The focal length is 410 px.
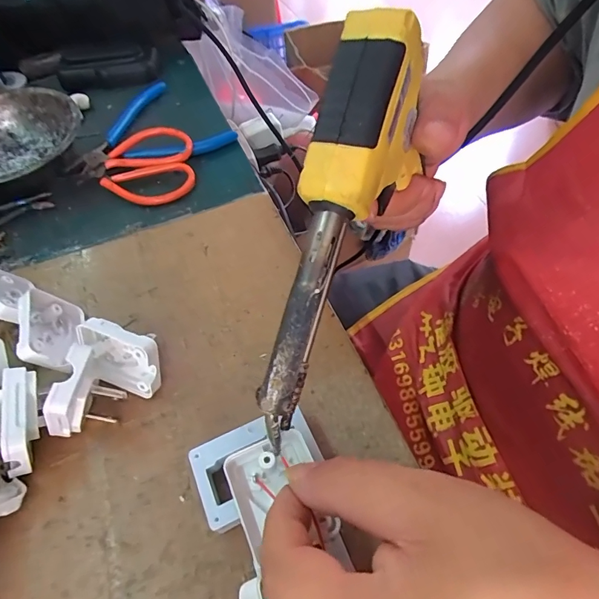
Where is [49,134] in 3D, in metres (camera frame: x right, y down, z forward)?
(-0.237, -0.157, 0.389)

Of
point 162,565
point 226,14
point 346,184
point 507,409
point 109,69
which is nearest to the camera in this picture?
point 346,184

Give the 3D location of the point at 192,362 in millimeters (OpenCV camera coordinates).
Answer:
(-67, 39, 254)

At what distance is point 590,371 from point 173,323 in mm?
232

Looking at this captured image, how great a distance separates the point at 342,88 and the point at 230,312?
0.520 feet

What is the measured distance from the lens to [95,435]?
0.229m

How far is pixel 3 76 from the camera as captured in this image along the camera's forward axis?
18.39 inches

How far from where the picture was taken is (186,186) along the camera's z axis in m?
0.342

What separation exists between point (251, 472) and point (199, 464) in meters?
0.029

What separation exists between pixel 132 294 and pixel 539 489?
0.290 metres

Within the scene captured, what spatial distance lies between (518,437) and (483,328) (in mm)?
75

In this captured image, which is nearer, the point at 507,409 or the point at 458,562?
the point at 458,562

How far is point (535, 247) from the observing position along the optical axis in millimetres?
227

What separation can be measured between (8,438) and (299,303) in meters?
0.156

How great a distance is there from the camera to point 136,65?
44.3 centimetres

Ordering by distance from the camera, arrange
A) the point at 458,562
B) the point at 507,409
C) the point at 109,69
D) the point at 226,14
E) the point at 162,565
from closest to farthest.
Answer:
the point at 458,562 → the point at 162,565 → the point at 507,409 → the point at 109,69 → the point at 226,14

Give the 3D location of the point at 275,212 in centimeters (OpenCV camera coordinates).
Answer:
(-1.9, -6.9, 32.4)

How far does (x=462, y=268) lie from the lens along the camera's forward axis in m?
0.374

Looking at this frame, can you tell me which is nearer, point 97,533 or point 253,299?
point 97,533

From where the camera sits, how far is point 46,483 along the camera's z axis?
0.216 meters

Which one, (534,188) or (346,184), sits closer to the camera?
(346,184)

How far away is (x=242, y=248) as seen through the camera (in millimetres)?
306

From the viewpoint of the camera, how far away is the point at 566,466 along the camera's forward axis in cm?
23.2
